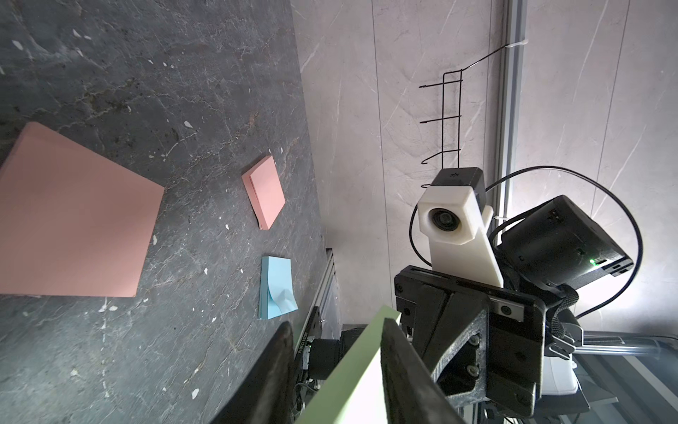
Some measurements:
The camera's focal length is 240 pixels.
tool tip to the thin green page located at (349, 398), distance please
Report lengths in centimeters. Leave out the unit.
2.3
